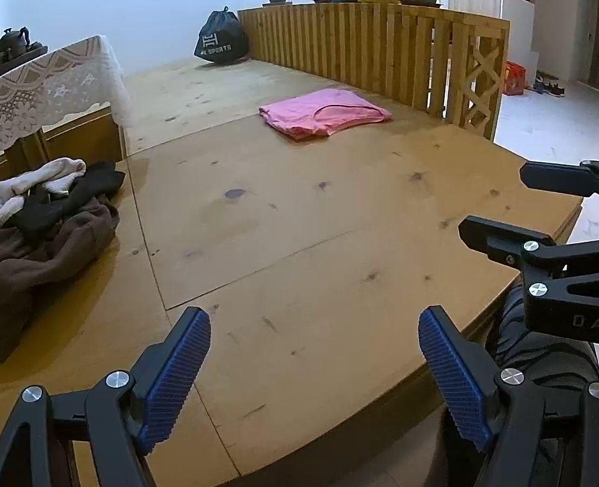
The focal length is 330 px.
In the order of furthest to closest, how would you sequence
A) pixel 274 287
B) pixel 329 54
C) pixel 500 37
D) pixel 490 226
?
pixel 329 54 > pixel 500 37 > pixel 274 287 > pixel 490 226

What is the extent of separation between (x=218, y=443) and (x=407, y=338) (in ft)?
0.646

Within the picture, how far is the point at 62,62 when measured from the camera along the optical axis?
1.521 ft

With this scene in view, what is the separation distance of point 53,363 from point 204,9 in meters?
2.005

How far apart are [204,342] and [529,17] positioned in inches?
162.46

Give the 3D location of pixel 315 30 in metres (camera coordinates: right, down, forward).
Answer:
(0.049, -0.739, 0.978)

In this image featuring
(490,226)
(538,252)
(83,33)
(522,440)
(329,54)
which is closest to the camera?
(522,440)

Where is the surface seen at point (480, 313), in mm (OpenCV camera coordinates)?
(190, 77, 308)

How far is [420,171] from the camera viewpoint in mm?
525

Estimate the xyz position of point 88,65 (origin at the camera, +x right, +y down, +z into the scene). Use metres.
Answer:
(-0.439, -0.349, 0.499)

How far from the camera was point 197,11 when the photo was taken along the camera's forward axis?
60.62 inches

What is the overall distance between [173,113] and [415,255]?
81.7cm

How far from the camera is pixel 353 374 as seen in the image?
275 mm

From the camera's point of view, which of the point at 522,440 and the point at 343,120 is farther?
the point at 343,120

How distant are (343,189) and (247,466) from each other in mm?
397

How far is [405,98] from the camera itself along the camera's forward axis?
2.583ft

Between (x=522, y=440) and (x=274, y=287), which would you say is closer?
(x=522, y=440)

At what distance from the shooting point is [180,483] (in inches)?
7.96

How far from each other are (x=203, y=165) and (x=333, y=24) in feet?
2.270

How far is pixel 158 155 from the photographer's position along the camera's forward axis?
0.649 meters

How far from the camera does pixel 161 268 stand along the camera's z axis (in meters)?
0.390

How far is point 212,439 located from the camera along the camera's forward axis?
234mm
